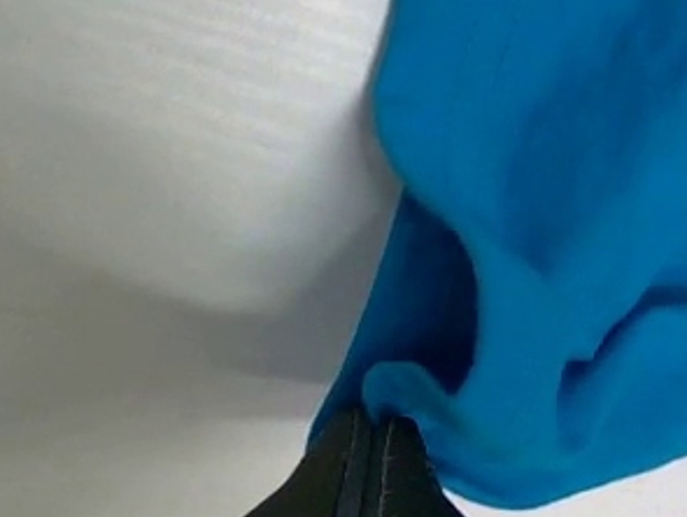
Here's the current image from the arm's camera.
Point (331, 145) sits 152 millimetres from the camera.
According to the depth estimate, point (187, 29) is 136 millimetres from the camera.
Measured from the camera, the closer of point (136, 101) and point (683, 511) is point (136, 101).
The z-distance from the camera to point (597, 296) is 179 millimetres.
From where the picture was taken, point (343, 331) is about 176 millimetres away.
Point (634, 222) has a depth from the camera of 167 millimetres.
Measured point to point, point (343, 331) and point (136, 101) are 60 millimetres apart.
